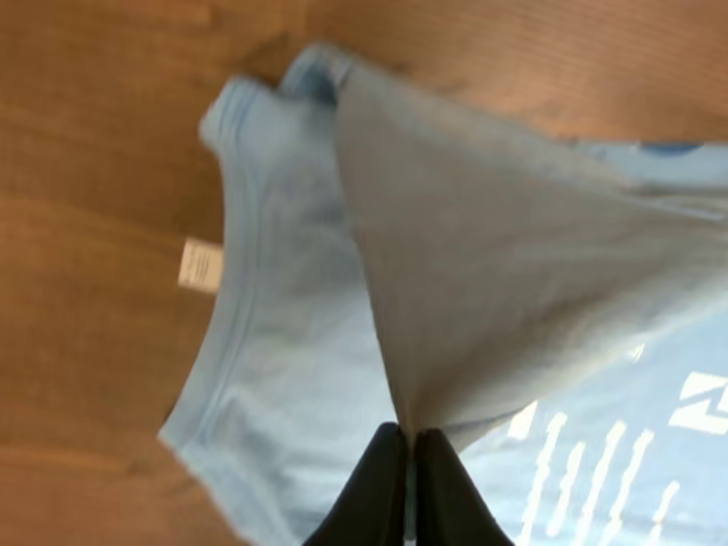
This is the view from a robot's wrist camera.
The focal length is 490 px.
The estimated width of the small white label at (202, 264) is 2.3 cm.
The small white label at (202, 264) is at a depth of 28.2 cm.
